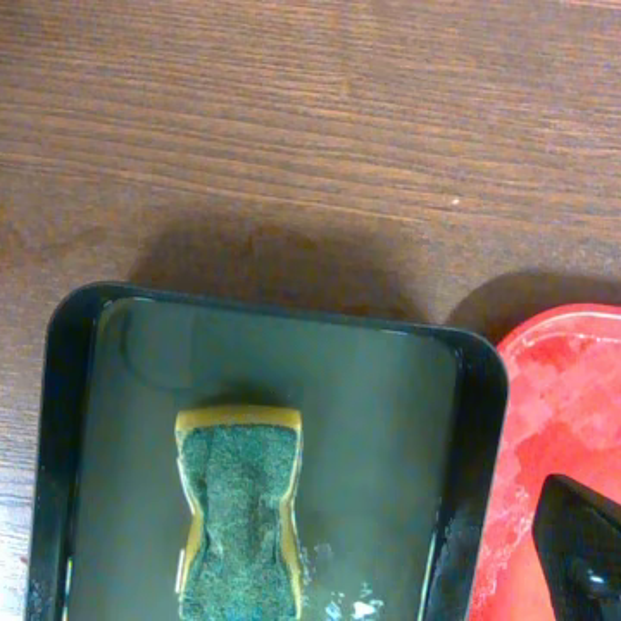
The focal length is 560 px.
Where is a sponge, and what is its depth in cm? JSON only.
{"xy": [237, 439], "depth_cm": 23.8}
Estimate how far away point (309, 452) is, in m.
0.27
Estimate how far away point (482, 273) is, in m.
0.26
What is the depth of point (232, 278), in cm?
26.6
